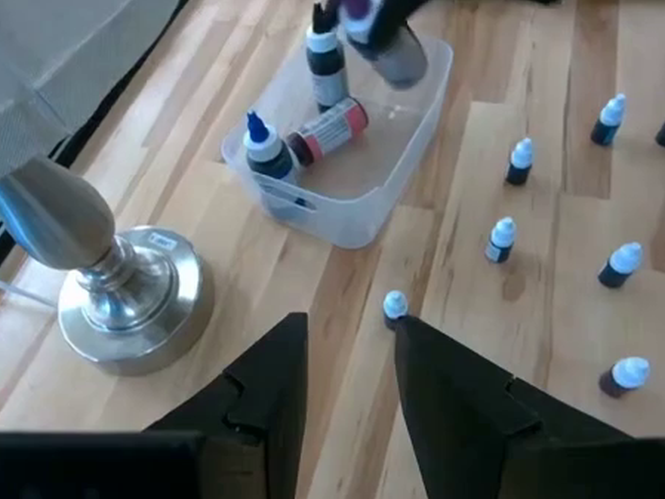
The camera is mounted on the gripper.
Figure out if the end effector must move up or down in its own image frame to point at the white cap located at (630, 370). Down
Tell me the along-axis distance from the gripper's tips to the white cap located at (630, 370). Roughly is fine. Approximately 168 millimeters
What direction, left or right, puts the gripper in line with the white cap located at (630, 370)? Right
